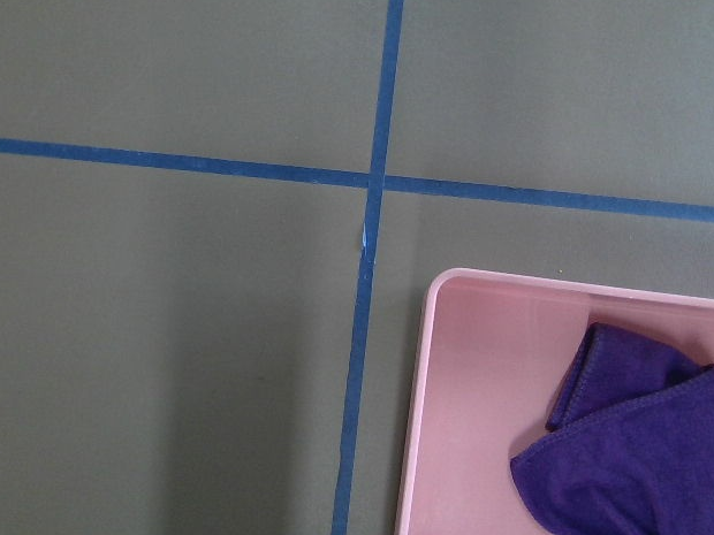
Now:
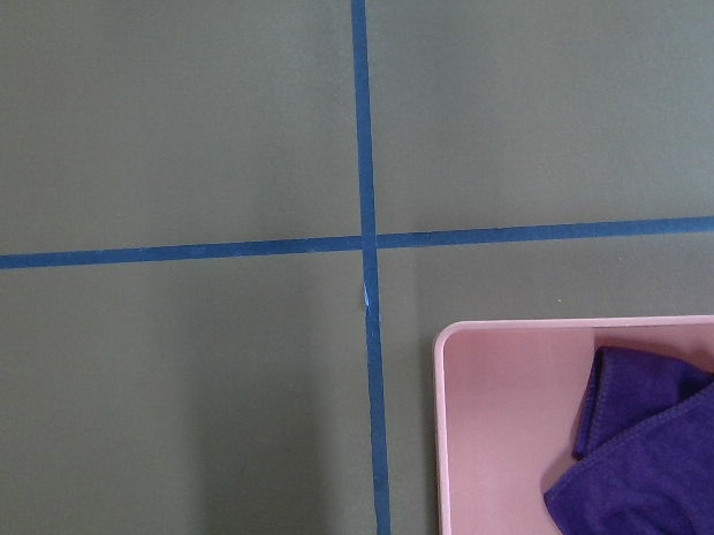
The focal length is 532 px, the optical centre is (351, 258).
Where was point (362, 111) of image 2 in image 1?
[390, 42]
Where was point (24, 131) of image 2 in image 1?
[33, 10]
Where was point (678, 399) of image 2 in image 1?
[663, 386]
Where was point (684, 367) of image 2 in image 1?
[675, 356]
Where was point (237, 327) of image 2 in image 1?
[228, 248]
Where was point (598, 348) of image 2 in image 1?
[591, 323]
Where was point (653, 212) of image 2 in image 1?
[673, 195]
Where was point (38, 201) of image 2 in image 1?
[38, 87]
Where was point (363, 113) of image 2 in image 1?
[391, 44]
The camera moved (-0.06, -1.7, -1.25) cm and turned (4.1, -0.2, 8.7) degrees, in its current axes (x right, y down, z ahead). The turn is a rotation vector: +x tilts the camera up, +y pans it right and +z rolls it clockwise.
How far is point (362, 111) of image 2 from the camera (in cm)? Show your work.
In image 1: (390, 42)
Lens distortion: small
With the camera's turn undone = (390, 42) rotated by (-4.1, 0.2, -8.7) degrees = (361, 82)
Shift in y = 82 − 111 = -29 px
Pixels from centre = 82 − 258 = -176 px
Depth = (focal length × move down − pixels from centre × move ahead) / shift = (532 × (-1.7) − (-176) × (-1.25)) / (-29) = (-904.4 − 220) / (-29) = -1124.4 / (-29) = 38.8 cm
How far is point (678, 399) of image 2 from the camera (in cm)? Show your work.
In image 1: (663, 386)
Lens distortion: small
With the camera's turn undone = (663, 386) rotated by (-4.1, 0.2, -8.7) degrees = (690, 377)
Shift in y = 377 − 399 = -22 px
Pixels from centre = 377 − 258 = 119 px
Depth = (focal length × move down − pixels from centre × move ahead) / shift = (532 × (-1.7) − 119 × (-1.25)) / (-22) = (-904.4 − (-148.75)) / (-22) = -755.65 / (-22) = 34.3 cm
